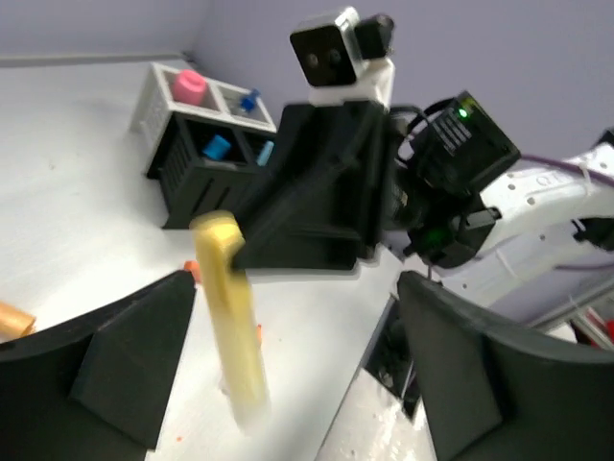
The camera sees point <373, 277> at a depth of 0.750 m.
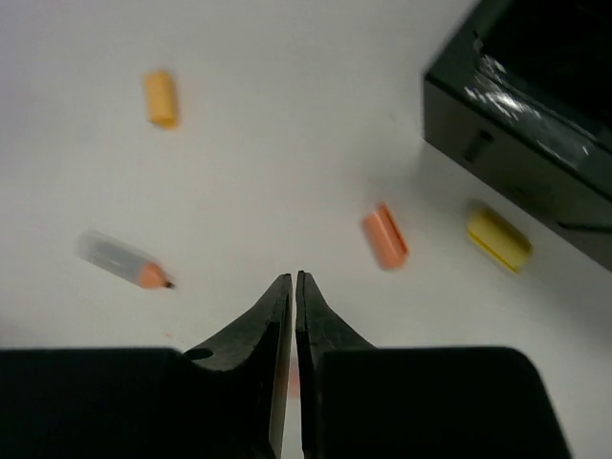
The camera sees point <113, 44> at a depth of 0.349 m.
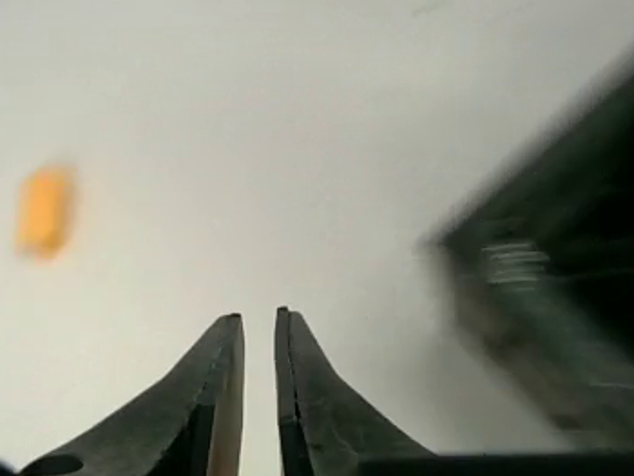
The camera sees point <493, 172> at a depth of 0.332 m.
